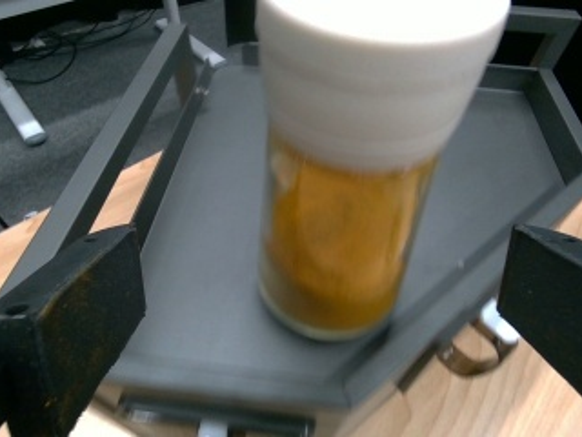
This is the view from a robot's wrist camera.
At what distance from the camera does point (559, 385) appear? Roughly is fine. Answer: About 27 cm.
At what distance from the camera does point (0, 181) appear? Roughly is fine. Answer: About 134 cm.
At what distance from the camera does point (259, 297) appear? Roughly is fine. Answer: About 18 cm.
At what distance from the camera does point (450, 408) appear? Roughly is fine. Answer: About 26 cm.
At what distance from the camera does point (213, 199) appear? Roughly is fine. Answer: About 22 cm.
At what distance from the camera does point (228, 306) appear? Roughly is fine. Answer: About 18 cm.
